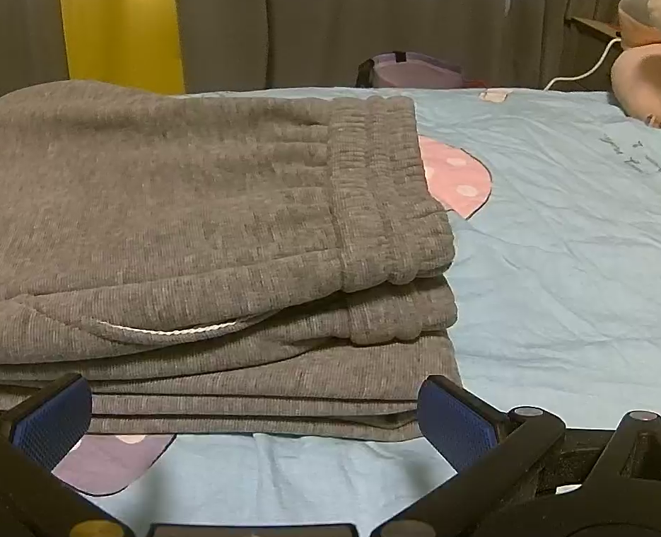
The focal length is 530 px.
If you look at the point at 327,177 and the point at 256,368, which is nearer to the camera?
the point at 256,368

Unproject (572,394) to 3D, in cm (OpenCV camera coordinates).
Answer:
(12.9, 6.5, 25.1)

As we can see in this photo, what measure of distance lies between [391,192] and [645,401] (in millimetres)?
183

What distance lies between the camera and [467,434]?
0.106 meters

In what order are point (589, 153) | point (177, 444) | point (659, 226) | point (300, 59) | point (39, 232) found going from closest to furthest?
point (177, 444) < point (39, 232) < point (659, 226) < point (589, 153) < point (300, 59)

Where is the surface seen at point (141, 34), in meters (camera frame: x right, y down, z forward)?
(-0.409, -0.526, 1.039)

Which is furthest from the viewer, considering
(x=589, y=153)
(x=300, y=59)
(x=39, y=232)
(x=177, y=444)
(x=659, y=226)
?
(x=300, y=59)

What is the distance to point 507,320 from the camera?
29.1cm

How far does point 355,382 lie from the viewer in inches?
8.32

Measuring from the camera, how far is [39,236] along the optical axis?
23.9 centimetres

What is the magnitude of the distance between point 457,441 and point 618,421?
7.18 inches

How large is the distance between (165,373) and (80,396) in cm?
9.1

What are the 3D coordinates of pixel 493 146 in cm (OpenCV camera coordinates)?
(15.4, -11.1, 46.7)

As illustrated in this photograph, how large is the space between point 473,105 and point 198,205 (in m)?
0.421

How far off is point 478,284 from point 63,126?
28.1 centimetres

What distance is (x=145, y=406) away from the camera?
0.655ft

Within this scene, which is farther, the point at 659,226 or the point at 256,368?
the point at 659,226

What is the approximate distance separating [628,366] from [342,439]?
17.6 cm

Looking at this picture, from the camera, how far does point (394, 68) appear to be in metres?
1.241

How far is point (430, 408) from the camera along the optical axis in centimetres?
12.2

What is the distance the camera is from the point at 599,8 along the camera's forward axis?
4.265 feet

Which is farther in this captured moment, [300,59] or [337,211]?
[300,59]

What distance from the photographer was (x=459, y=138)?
47.5cm
